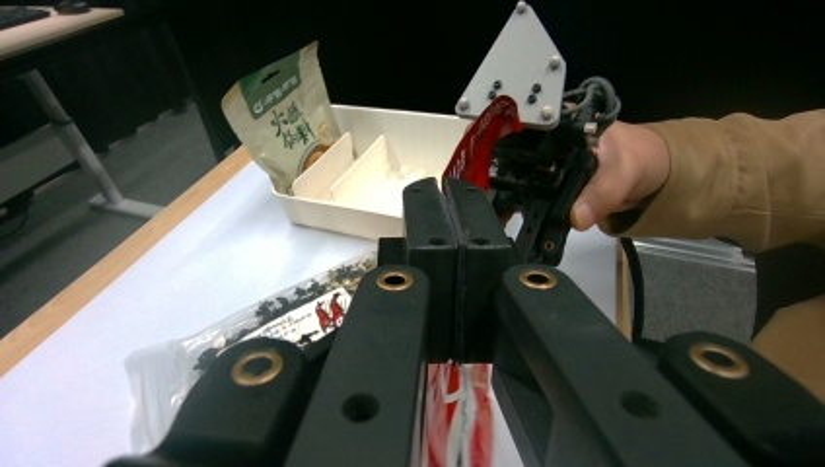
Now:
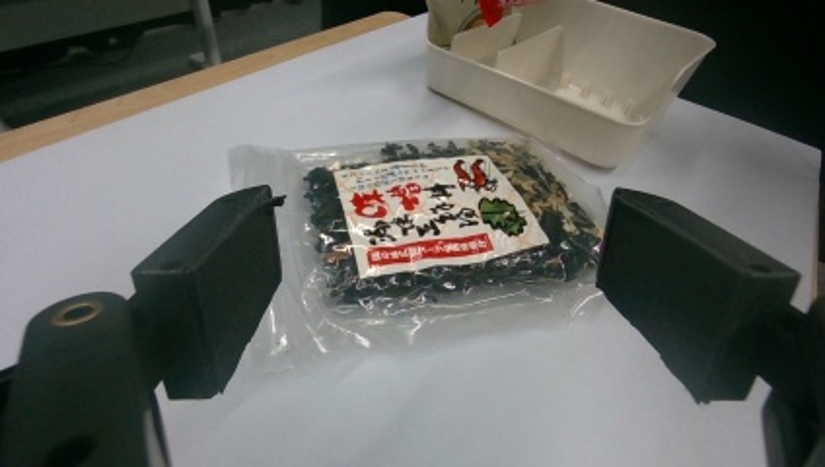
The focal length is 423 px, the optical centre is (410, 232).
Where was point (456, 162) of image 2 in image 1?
[316, 305]
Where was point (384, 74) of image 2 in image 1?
[252, 220]
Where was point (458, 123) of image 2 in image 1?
[321, 251]
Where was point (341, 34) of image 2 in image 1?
[211, 181]
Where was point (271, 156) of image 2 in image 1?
[163, 353]
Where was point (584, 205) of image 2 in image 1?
hidden
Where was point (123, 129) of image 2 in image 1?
[21, 373]
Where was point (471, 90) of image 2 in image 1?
[324, 219]
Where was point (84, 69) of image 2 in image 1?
out of view
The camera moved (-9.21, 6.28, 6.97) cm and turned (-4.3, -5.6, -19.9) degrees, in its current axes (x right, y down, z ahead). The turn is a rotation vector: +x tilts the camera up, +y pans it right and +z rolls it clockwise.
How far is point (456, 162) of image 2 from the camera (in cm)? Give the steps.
Same point in image 1: (316, 305)
Lens distortion: small
Corrected for the turn = (316, 305) rotated by (4.3, 5.6, 19.9) degrees = (345, 244)
Parallax in x = 345 - 456 = -111 px
Pixels from centre = 345 - 410 = -65 px
Depth = (focal length * move right - pixels from centre * move ahead) / parallax = (423 * (-9.21) - (-65) * 6.97) / (-111) = (-3895.83 - (-453.05)) / (-111) = -3442.78 / (-111) = 31.0 cm
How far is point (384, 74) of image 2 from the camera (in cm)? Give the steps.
Same point in image 1: (252, 220)
Lens distortion: small
Corrected for the turn = (252, 220) rotated by (4.3, 5.6, 19.9) degrees = (314, 144)
Parallax in x = 314 - 384 = -70 px
Pixels from centre = 314 - 410 = -96 px
Depth = (focal length * move right - pixels from centre * move ahead) / parallax = (423 * (-9.21) - (-96) * 6.97) / (-70) = (-3895.83 - (-669.12)) / (-70) = -3226.71 / (-70) = 46.1 cm
